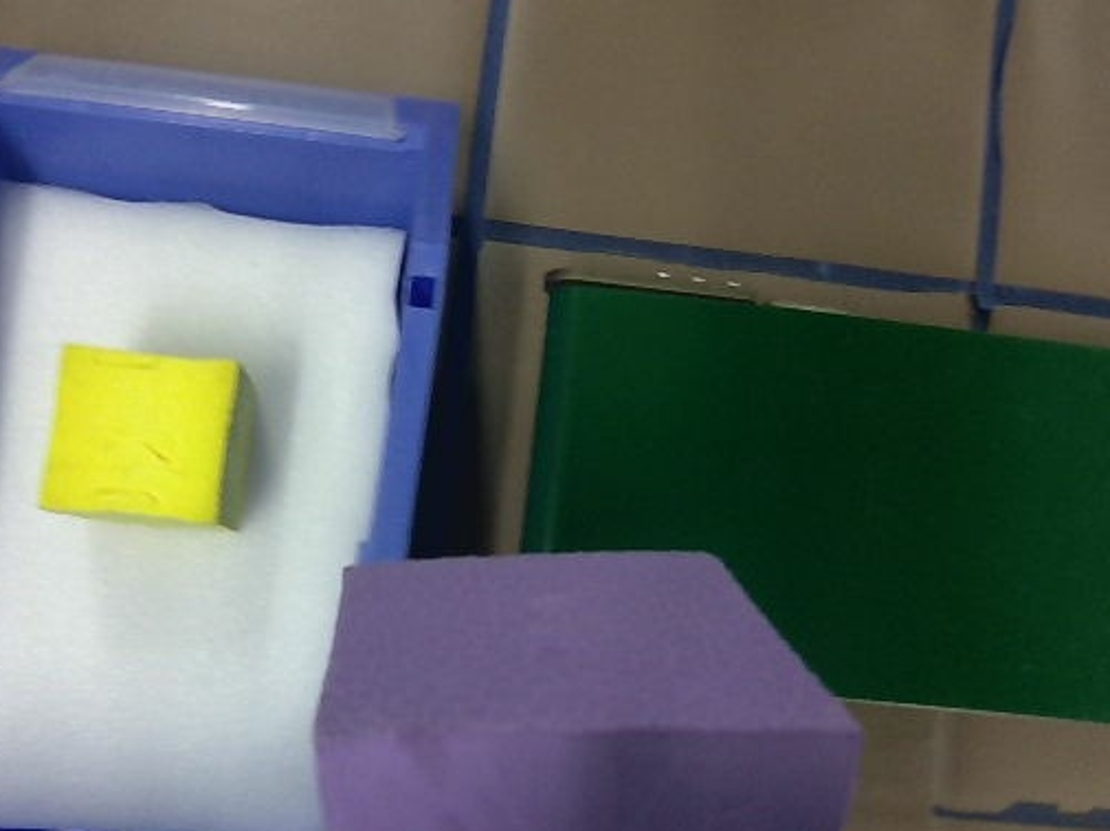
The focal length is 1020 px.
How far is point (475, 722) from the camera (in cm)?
10.8
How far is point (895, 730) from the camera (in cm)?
44.3
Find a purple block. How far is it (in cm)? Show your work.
Pixel: (587, 770)
Edges: (322, 777), (853, 777)
Apparent span = 853 - 322 = 531 px
Physical span ≈ 5.7 cm
Distance = focal length × physical span / apparent span = 1020 × 5.7 / 531 = 10.9 cm
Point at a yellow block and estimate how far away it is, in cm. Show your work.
Pixel: (148, 442)
Edges: (56, 427), (246, 447)
Apparent span = √((246 - 56)² + (447 - 427)²) = 191 px
Physical span ≈ 6.4 cm
Distance = focal length × physical span / apparent span = 1020 × 6.4 / 191 = 34.2 cm
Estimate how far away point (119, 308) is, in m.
0.406
